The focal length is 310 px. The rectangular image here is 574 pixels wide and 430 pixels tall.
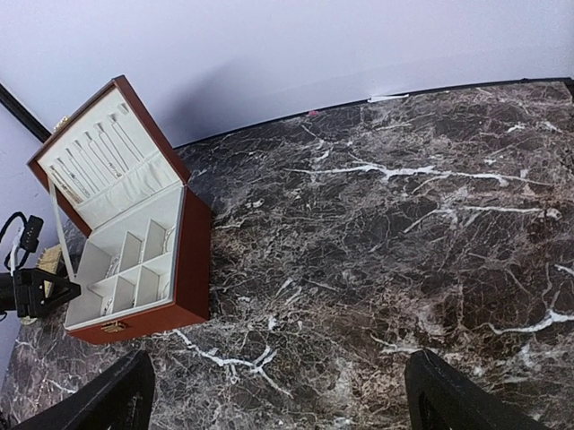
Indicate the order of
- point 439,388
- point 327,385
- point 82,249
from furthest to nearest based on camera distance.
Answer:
point 82,249 → point 327,385 → point 439,388

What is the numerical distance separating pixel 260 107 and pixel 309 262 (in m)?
0.32

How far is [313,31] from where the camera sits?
0.38 meters

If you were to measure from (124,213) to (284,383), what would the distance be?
1.141ft

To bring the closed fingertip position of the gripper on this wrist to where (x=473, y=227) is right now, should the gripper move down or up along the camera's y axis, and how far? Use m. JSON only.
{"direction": "up", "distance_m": 0.040}

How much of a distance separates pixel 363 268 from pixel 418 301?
0.208 feet

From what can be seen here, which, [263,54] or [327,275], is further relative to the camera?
[263,54]

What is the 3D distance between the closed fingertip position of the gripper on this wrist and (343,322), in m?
0.19

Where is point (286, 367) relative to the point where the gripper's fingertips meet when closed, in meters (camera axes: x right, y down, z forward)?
(0.007, 0.089, 0.167)

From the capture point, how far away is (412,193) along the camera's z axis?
0.30m

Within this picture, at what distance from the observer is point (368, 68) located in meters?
0.41

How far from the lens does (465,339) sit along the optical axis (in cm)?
20.4

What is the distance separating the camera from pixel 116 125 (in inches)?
14.58

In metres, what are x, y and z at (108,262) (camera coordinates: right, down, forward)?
(-0.288, 0.079, 0.465)

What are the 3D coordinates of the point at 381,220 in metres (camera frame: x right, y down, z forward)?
(0.106, 0.005, 0.305)

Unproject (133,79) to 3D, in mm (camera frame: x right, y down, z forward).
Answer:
(-280, -262, 507)

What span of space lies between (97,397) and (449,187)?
12.94 inches

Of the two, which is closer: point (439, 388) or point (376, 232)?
point (439, 388)

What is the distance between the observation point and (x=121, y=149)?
39.1 centimetres

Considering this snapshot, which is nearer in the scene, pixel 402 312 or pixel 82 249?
pixel 402 312

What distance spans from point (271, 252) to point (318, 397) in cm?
16.9

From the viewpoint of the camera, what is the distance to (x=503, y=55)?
12.44 inches

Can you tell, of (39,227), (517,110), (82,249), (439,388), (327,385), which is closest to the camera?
(439,388)

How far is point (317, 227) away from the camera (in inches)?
13.26

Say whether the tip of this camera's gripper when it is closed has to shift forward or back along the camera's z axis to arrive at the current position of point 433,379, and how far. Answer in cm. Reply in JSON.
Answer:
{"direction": "back", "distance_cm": 1.9}

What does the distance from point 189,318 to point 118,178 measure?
0.24 metres

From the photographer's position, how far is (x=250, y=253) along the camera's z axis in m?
0.36
